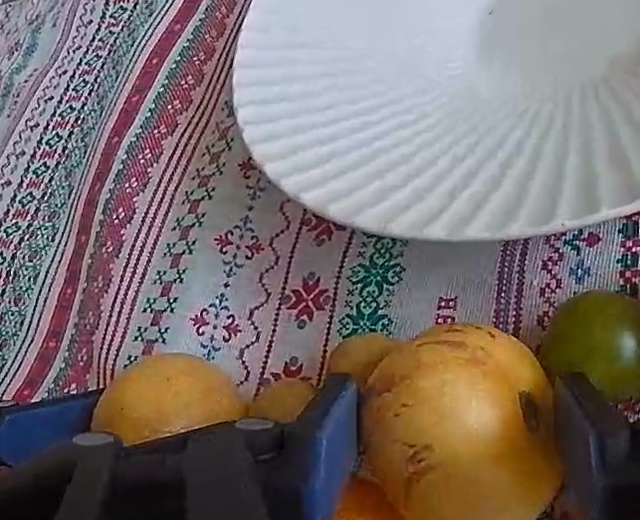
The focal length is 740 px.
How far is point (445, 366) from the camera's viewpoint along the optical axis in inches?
5.24

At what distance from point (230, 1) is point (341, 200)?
19.2 cm

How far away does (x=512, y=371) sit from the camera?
0.435 feet

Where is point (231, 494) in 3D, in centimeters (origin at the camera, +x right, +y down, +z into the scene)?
(-1.0, 2.6, 7.9)

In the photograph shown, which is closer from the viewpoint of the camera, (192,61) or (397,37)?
(397,37)

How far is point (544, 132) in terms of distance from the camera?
0.20 m

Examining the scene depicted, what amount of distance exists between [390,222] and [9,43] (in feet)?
1.38

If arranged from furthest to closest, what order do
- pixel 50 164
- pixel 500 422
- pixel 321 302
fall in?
pixel 50 164, pixel 321 302, pixel 500 422

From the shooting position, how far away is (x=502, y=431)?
0.416ft

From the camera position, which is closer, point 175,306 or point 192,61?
point 175,306

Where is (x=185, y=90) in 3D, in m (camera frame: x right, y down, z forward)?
(-0.062, -0.075, 0.323)

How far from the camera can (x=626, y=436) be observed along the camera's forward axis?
0.10m

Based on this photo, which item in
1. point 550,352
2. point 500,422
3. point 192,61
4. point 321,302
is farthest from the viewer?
point 192,61

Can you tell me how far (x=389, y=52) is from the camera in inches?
9.67

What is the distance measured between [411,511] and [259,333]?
0.372 ft

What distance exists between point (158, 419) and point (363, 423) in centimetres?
7.3

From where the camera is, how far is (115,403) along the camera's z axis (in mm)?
198

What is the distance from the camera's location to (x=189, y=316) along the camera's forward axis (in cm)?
24.7

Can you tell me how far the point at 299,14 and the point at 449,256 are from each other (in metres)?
0.11

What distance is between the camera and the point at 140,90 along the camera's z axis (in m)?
0.34

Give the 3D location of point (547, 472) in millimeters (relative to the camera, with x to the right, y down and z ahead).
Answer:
(41, 40, 128)

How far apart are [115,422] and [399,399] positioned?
0.10 m
